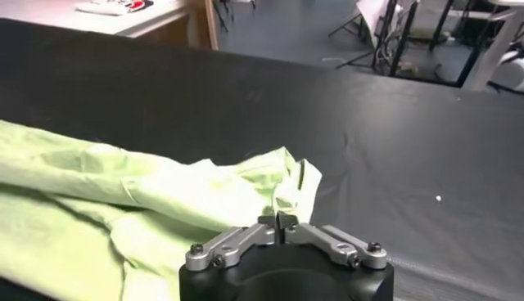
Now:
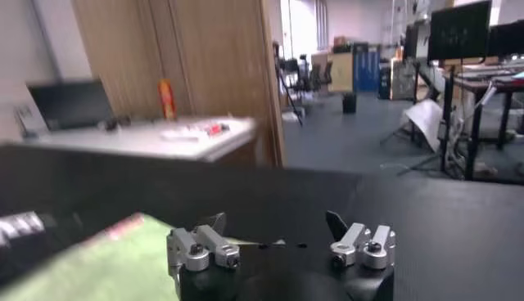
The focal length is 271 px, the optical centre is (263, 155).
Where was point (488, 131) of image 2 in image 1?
[424, 30]
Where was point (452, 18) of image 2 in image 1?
out of view
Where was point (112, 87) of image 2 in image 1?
out of view
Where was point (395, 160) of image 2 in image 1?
[337, 54]
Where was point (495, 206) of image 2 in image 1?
[336, 84]
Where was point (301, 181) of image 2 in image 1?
[204, 59]
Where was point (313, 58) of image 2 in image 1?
out of view
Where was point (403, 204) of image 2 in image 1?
[274, 80]
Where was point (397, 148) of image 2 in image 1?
[342, 42]
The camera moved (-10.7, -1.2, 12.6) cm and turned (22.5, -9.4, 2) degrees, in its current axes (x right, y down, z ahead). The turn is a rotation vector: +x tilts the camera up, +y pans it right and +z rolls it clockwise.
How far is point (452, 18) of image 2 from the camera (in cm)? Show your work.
Same point in image 1: out of view, so can't triangulate
Estimated depth ≈ 170.2 cm
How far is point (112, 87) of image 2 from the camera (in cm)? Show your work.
Same point in image 1: out of view, so can't triangulate
Estimated depth ≈ 192.4 cm
